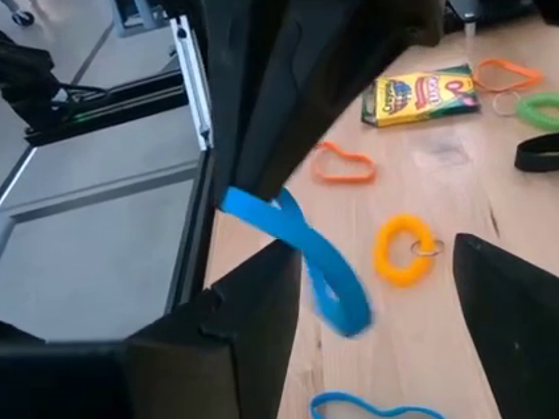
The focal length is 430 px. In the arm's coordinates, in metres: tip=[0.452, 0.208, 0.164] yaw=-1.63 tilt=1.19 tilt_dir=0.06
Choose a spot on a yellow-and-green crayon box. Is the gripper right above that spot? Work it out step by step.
Yellow-and-green crayon box: at (419, 95)
Going straight down, the gripper lands: below the picture
Gap right in the picture ≈ 0.023 m
Gap up in the picture ≈ 0.303 m
Picture right, in the arm's axes = (cos(yaw), sin(yaw)) = (cos(-1.63), sin(-1.63)) = (-0.059, -0.998)
Picture up, in the arm's axes = (-sin(yaw), cos(yaw)) = (0.998, -0.059)
Move = gap right × picture right + gap up × picture up = 0.023 × (-0.059, -0.998) + 0.303 × (0.998, -0.059) = (0.301, -0.041) m
Goal = tip + move = (0.452, 0.208) + (0.301, -0.041) = (0.753, 0.167) m
Distance to move = √(0.301² + (-0.041)²) = 0.304 m
Lined up (within 0.02 m)? 0.304 ≥ 0.02, so no
